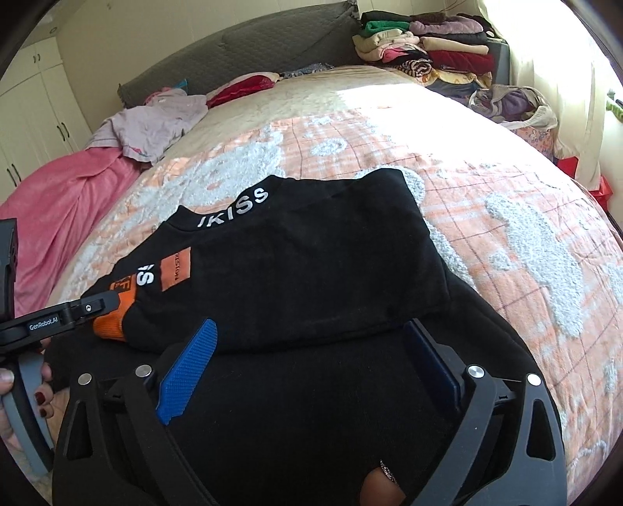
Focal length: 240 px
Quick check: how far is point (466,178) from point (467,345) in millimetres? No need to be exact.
218 mm
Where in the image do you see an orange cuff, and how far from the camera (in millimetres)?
(113,323), 168 mm
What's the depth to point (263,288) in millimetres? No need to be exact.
186 mm
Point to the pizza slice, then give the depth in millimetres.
Pizza slice not visible
